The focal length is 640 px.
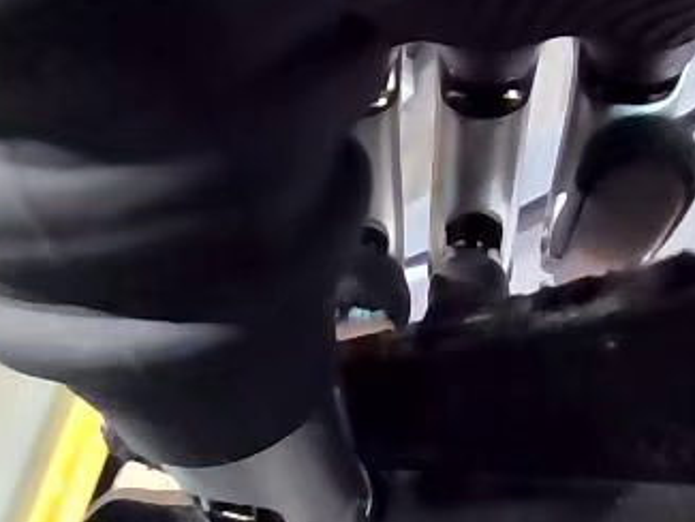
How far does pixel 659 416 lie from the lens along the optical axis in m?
0.084

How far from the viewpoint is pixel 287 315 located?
68 mm

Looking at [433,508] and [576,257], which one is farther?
[576,257]

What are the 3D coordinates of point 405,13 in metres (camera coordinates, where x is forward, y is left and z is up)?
(0.073, -0.006, 0.025)

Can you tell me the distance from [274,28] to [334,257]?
25 millimetres

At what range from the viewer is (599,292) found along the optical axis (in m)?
0.093

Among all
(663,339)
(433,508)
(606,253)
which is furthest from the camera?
(606,253)

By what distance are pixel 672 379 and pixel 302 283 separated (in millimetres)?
52

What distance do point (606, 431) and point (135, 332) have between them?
0.213ft

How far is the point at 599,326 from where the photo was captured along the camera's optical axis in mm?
90

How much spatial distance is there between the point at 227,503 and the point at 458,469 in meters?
0.038

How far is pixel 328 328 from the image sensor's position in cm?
7.7

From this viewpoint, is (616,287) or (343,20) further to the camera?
(616,287)

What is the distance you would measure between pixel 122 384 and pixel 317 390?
0.023 meters

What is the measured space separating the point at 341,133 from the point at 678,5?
4.6 cm

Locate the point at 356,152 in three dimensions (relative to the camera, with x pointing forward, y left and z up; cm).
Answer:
(7.0, -0.1, 1.1)

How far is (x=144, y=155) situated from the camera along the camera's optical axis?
2.05 inches

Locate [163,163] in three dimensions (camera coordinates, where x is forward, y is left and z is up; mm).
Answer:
(53, 14, 7)

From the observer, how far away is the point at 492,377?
9.9cm

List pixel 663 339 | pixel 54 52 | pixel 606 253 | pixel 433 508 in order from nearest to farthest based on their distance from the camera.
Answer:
pixel 54 52 → pixel 663 339 → pixel 433 508 → pixel 606 253

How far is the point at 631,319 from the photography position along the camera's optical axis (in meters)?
0.087

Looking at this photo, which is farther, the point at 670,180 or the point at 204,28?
the point at 670,180

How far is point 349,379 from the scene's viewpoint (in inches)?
4.52
